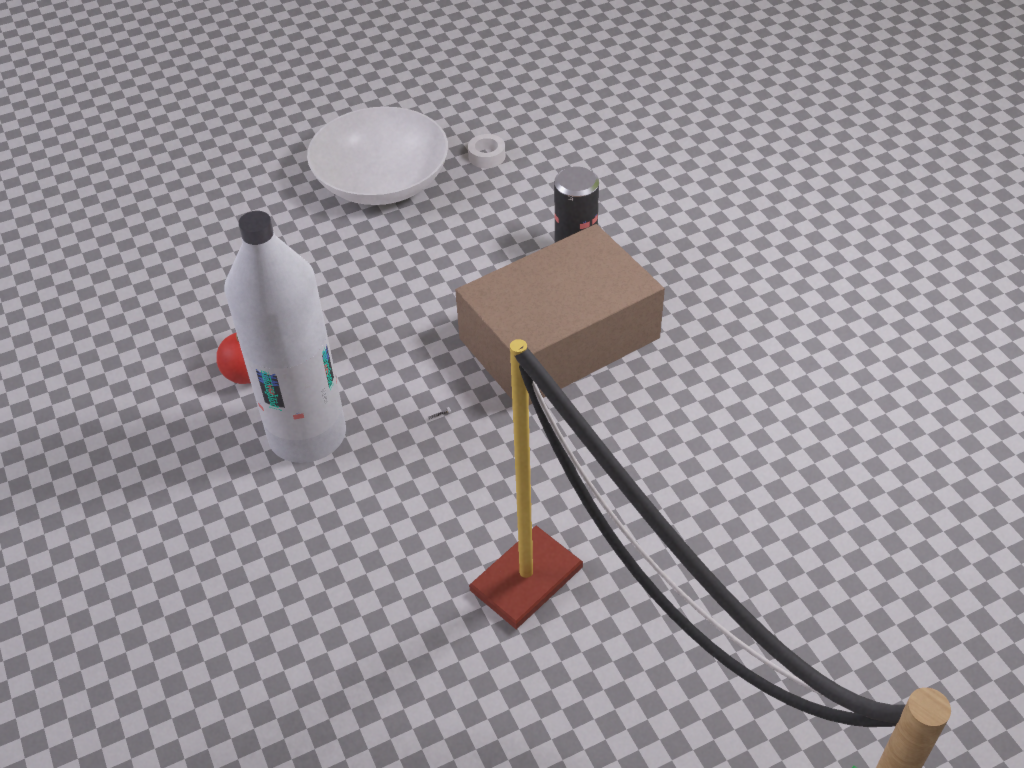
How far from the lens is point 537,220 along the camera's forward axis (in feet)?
5.169

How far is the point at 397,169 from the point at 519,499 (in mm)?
692

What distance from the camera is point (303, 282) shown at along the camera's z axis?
116.1 cm

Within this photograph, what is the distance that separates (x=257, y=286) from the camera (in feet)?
3.737

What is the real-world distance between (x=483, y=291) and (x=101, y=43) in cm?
89.4

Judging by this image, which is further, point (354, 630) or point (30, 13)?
point (30, 13)

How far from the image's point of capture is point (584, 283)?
4.516 feet

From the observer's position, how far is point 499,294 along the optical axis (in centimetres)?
136.8

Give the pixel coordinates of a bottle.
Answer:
[284,344]

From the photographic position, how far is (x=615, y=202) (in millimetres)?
1595

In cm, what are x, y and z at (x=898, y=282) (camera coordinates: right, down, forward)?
(47.5, -12.5, 148.2)

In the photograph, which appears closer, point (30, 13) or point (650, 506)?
point (650, 506)

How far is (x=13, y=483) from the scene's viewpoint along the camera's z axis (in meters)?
1.316

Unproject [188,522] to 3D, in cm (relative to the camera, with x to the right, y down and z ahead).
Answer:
(-34.2, 14.6, 127.6)

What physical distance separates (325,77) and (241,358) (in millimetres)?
613

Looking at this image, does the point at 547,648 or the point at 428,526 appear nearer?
the point at 547,648

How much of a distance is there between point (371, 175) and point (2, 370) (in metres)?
0.535

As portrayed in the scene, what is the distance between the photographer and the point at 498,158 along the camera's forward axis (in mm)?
1644
